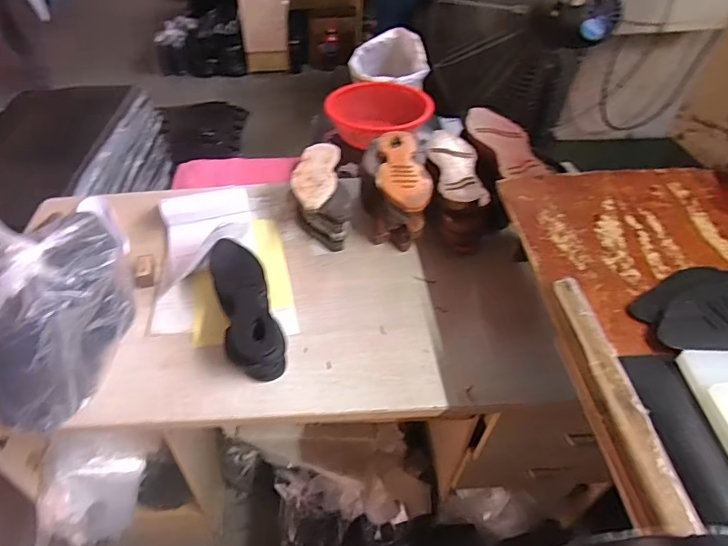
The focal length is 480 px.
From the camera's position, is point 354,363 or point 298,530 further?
point 298,530

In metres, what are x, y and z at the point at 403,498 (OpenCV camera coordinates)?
(0.085, 0.529, 1.162)

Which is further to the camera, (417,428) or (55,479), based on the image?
(417,428)

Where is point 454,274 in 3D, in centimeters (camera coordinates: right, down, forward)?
(17.9, 0.2, 103.6)

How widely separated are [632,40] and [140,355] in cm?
196.9

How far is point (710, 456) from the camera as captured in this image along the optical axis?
591 millimetres

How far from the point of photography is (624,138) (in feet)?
7.764

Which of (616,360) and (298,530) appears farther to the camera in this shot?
(298,530)

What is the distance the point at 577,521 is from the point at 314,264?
999mm

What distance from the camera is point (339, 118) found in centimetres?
192.3

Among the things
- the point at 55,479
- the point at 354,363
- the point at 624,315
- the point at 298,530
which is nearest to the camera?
the point at 624,315

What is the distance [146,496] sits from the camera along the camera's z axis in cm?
117.7

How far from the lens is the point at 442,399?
0.821m

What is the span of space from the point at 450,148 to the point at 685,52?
157.6 cm

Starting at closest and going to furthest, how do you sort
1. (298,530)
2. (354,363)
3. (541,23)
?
(354,363) < (298,530) < (541,23)

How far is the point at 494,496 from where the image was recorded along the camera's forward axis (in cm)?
117.2

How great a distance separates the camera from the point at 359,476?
114.6 cm

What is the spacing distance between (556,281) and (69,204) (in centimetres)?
108.0

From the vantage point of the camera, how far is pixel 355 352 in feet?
2.841

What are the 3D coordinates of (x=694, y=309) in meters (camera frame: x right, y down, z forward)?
(0.409, 0.045, 0.689)

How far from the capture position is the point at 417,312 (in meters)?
0.950

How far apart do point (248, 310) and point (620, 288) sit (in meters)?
0.561

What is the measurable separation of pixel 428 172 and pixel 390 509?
0.781 meters
